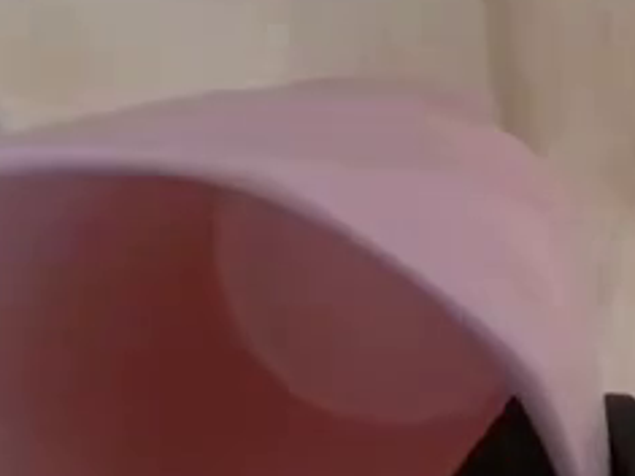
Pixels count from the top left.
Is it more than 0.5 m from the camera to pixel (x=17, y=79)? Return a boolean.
false
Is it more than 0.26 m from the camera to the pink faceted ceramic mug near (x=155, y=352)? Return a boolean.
false
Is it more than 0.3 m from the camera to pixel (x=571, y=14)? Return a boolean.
false
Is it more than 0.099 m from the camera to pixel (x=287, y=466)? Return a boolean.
true
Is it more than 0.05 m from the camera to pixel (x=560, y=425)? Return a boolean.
true
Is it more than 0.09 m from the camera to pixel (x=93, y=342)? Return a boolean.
true
